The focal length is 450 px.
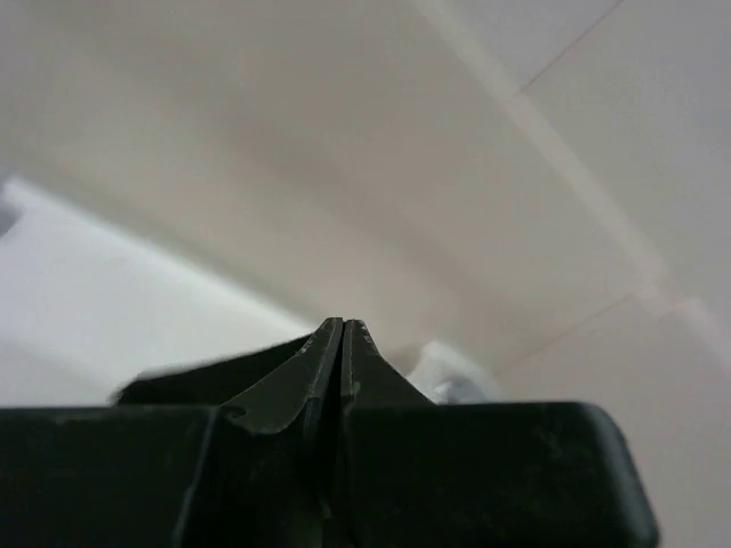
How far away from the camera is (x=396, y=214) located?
0.75 meters

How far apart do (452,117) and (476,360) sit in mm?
619

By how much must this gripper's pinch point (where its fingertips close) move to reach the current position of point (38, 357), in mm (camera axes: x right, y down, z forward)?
(-364, 73, 360)

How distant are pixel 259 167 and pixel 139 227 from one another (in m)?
0.23

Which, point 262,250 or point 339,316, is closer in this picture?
point 262,250

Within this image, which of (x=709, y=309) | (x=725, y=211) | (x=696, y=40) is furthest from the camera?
(x=709, y=309)

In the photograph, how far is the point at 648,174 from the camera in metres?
0.73

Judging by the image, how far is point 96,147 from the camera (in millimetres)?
637

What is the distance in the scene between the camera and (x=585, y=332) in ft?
3.17

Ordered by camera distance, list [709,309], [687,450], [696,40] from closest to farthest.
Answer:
[696,40] < [687,450] < [709,309]

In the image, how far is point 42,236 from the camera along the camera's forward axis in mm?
604

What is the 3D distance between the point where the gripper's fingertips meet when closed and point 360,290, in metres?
0.72

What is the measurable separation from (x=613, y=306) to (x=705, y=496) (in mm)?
377

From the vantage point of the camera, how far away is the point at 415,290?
0.88 meters

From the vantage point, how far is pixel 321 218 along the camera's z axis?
29.40 inches

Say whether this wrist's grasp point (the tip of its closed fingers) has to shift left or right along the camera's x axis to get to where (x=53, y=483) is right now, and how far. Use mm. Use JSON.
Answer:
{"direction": "left", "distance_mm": 16}

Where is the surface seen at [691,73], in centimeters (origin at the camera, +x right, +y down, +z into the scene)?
(47.3, -29.2, 62.3)

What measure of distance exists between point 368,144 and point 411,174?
87 millimetres

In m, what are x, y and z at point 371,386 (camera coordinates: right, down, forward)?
(0.003, 0.021, 0.087)

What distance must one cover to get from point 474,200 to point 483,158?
7.7 cm

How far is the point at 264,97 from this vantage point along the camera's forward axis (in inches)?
23.72

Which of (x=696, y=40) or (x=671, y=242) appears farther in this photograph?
(x=671, y=242)

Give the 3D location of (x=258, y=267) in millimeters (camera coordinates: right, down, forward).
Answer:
(-179, -23, 812)

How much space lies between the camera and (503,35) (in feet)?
1.87

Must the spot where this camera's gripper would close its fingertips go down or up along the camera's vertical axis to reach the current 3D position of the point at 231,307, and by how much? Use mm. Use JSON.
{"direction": "down", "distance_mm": 31}

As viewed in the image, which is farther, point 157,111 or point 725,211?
point 725,211

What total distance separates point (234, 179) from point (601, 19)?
548 millimetres
